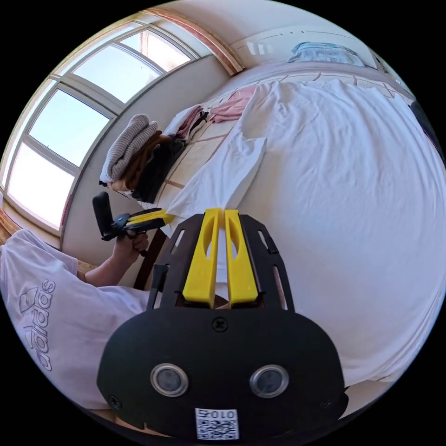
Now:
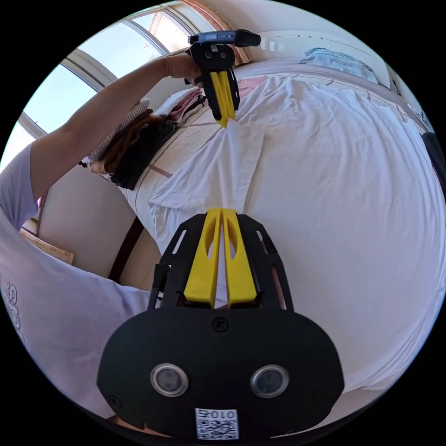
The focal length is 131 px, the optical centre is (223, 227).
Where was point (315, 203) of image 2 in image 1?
[300, 192]
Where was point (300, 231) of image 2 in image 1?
[288, 217]
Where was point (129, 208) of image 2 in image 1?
hidden
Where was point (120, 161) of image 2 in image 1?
[139, 179]
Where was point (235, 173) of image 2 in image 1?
[234, 179]
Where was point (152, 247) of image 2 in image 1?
hidden
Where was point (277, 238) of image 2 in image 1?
[269, 225]
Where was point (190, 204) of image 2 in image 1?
[201, 209]
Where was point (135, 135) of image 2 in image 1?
[149, 155]
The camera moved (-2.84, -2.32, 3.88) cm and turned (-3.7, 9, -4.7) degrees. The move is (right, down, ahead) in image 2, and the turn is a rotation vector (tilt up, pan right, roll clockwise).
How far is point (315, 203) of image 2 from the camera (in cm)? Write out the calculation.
In image 1: (300, 192)
Lens distortion: too large to triangulate
Depth: about 14.2 cm
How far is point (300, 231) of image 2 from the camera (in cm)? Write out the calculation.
In image 1: (288, 217)
Lens distortion: too large to triangulate
Depth: about 14.3 cm
